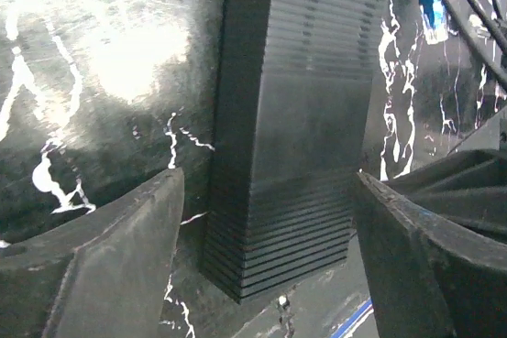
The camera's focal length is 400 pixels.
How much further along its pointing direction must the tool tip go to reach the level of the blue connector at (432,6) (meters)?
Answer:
0.122 m
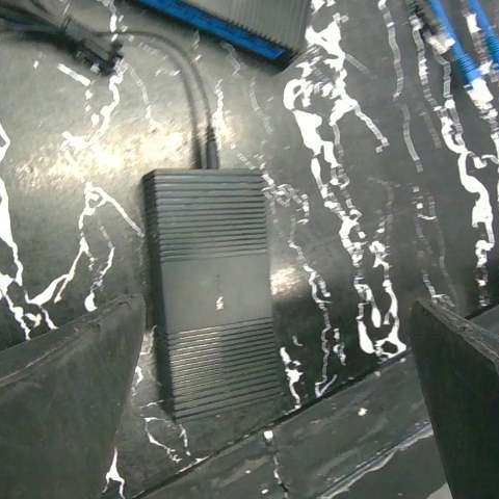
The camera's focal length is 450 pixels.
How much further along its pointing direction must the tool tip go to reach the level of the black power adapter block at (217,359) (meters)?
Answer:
0.036 m
